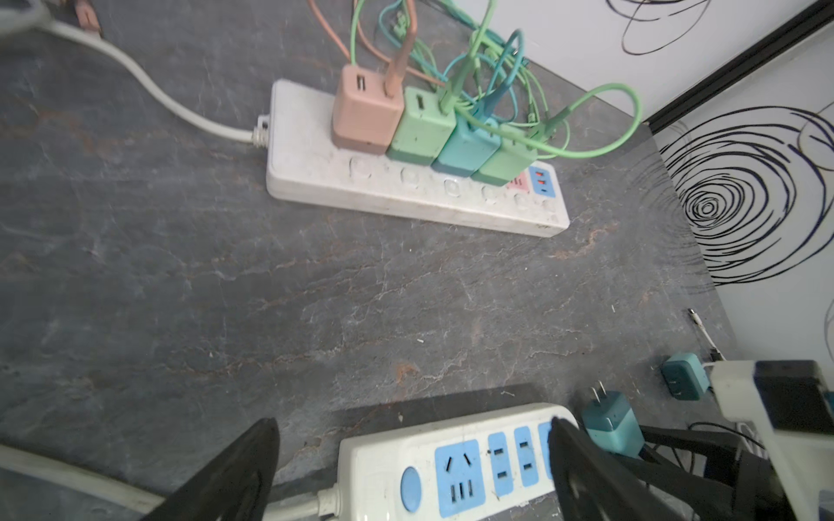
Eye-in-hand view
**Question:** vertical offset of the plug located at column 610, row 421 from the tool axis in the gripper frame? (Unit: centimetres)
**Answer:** Shift 13.4 centimetres down.

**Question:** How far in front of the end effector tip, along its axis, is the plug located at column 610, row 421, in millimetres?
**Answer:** 101 millimetres along the approach axis.

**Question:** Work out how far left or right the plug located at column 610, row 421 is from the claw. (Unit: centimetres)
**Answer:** Around 16.9 centimetres to the right.

